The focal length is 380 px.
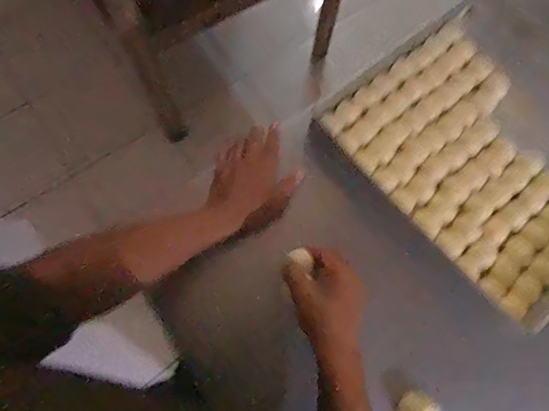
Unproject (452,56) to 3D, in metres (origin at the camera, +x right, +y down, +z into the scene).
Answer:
(0.307, -0.257, 0.638)

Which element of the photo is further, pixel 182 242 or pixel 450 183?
pixel 450 183

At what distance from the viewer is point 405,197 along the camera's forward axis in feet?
1.843

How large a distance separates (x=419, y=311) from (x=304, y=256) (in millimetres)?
177

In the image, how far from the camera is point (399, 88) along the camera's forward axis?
614 mm

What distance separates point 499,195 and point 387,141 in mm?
183

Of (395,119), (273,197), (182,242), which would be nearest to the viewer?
(182,242)

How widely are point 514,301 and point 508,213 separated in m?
0.127

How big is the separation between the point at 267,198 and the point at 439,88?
0.349 m

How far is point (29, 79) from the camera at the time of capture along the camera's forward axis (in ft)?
0.927

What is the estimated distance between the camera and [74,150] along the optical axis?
0.370 meters

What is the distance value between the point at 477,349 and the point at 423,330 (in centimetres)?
7.0

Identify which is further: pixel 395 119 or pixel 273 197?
pixel 395 119

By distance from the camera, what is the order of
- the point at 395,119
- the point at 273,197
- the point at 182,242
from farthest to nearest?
the point at 395,119
the point at 273,197
the point at 182,242

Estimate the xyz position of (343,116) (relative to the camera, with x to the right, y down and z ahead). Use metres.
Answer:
(0.107, -0.139, 0.583)

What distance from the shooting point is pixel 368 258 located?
1.778 ft

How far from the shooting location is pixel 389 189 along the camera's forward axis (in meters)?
0.564

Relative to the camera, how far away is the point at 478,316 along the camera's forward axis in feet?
1.700

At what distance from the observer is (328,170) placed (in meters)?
0.567

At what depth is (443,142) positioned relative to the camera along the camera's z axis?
0.591 m

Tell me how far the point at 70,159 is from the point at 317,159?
1.089ft

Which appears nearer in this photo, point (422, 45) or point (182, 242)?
point (182, 242)

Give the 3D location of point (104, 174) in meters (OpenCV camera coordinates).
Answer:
(-0.183, -0.034, 0.409)
